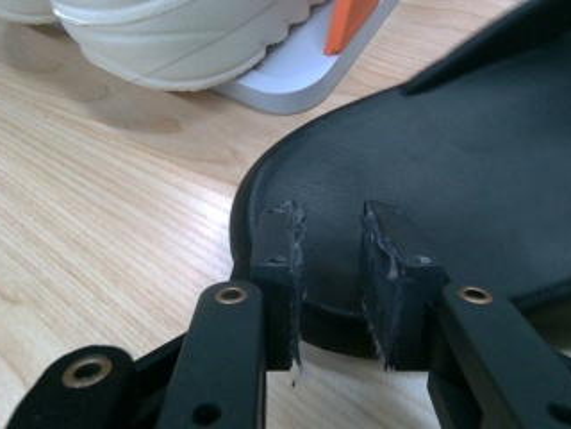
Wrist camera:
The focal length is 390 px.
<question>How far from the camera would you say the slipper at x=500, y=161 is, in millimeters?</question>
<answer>99</answer>
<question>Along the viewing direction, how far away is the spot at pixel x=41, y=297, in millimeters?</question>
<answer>150</answer>
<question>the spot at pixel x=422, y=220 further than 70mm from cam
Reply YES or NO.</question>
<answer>YES</answer>
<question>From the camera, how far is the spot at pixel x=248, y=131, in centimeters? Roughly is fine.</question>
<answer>17</answer>
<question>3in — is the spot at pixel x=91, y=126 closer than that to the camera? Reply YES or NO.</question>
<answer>NO</answer>
